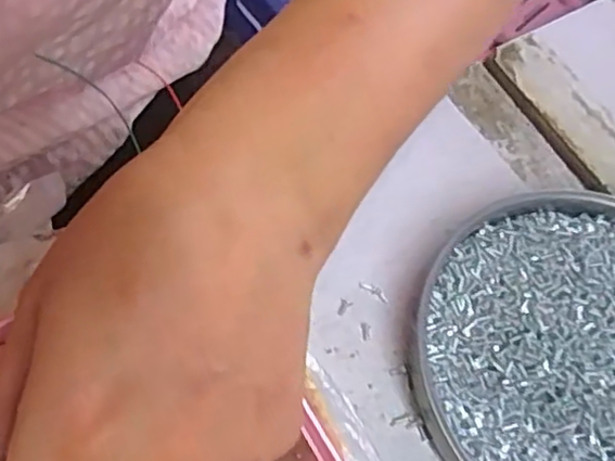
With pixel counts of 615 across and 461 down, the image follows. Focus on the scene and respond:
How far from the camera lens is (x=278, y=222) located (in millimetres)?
181

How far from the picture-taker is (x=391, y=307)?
0.301 meters

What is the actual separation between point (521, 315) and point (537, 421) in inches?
1.59

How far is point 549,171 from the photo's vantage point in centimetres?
34.5

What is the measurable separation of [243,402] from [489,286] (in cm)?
15.5

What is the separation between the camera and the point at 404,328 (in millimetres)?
299

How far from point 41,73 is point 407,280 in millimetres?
174

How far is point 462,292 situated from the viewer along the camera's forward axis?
0.297 meters

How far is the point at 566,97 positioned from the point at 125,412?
0.278 m

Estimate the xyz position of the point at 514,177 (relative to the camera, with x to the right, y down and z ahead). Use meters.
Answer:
(0.090, -0.025, 0.341)

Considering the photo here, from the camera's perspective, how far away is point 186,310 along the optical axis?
163mm

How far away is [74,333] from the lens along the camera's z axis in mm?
155

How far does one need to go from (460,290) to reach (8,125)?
0.670ft

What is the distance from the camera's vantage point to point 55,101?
1.014 feet

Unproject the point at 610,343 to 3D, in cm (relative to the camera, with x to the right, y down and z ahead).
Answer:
(11.4, 4.4, 30.4)

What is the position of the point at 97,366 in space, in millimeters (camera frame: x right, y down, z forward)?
(-48, 31, 154)

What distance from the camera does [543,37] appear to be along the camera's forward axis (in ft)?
1.195
